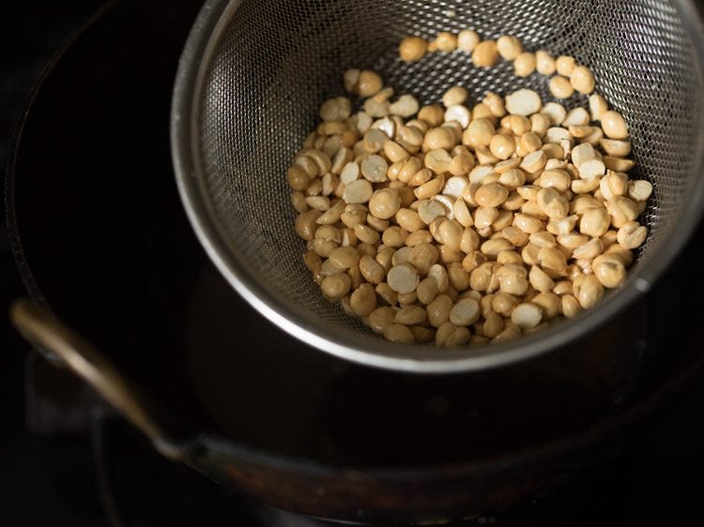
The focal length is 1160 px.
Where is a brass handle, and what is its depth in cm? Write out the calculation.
Location: (95, 372)
Endpoints: (16, 301), (187, 453)
Apparent size = sqrt((187 - 16)**2 + (453 - 301)**2) = 229 px
True size ~ 8.0 cm
Depth = focal length * true size / apparent size = 1160 * 8.0 / 229 = 40.5 cm
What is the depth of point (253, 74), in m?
0.56
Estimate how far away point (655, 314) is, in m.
0.56
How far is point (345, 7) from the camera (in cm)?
57.5
